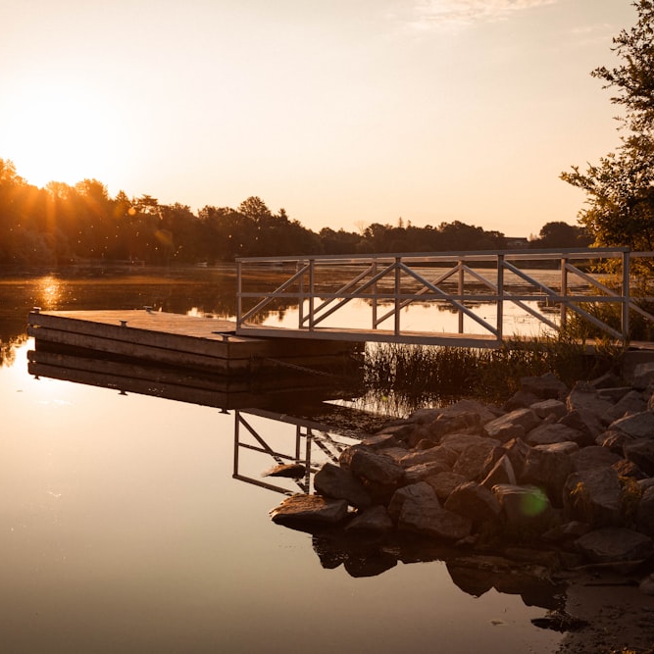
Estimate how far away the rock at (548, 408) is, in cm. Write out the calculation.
Opposite edges: (530, 408), (565, 404)
Real size ≈ 35.9 cm
Size in pixels = √((565 − 530)² + (408 − 404)²) = 35 px
Focal length ≈ 840 px
Distance = focal length × real size ÷ size in pixels = 840 × 35.9 ÷ 35 = 861.6 cm
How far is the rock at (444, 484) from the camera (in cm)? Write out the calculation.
Opposite edges: (438, 499), (465, 477)
Real size ≈ 29.4 cm
Size in pixels = √((465 − 438)² + (499 − 477)²) = 35 px
Distance = focal length × real size ÷ size in pixels = 840 × 29.4 ÷ 35 = 705.6 cm
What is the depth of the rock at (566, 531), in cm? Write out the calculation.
Opposite edges: (541, 539), (590, 525)
Real size ≈ 37.7 cm
Size in pixels = √((590 − 541)² + (539 − 525)²) = 51 px
Distance = focal length × real size ÷ size in pixels = 840 × 37.7 ÷ 51 = 620.9 cm
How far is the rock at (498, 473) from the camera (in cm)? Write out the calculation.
Opposite edges: (480, 482), (516, 482)
Real size ≈ 29.5 cm
Size in pixels = 516 − 480 = 36 px
Distance = focal length × real size ÷ size in pixels = 840 × 29.5 ÷ 36 = 688.3 cm
